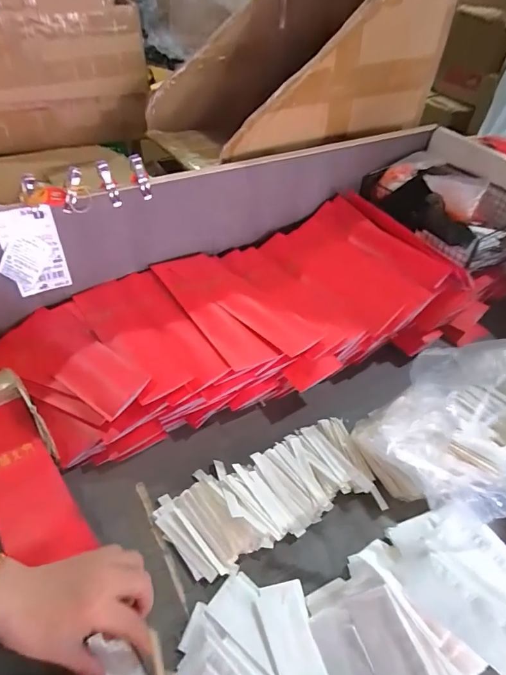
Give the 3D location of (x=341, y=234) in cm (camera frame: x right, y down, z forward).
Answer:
(15.1, -17.2, 72.5)

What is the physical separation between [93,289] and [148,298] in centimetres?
9.9

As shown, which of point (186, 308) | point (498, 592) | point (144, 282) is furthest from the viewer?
point (144, 282)

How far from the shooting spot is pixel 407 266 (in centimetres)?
65.1

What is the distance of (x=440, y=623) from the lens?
1.108ft

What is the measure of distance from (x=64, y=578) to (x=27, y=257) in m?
0.434

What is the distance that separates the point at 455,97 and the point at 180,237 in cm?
193.5

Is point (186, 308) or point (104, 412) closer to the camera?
point (104, 412)

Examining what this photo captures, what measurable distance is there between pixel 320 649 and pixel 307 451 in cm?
20.9

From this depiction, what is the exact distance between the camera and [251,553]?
0.418 meters

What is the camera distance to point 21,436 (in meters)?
0.472

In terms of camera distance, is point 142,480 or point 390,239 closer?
point 142,480

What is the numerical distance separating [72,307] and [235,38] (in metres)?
0.707

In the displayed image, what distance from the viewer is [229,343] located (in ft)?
1.806

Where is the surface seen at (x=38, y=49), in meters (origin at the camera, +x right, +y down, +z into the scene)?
(-0.513, -0.670, 0.994)

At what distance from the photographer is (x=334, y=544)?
0.436 metres

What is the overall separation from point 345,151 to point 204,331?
45.0cm

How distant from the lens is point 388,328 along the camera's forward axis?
0.591 meters

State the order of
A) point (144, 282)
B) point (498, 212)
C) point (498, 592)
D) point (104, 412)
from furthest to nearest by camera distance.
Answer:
point (498, 212) → point (144, 282) → point (104, 412) → point (498, 592)

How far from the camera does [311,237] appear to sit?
2.388 feet

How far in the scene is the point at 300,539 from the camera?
438 millimetres

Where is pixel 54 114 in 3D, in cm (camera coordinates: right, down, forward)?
(-50.2, -54.9, 103.8)

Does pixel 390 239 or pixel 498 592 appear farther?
pixel 390 239
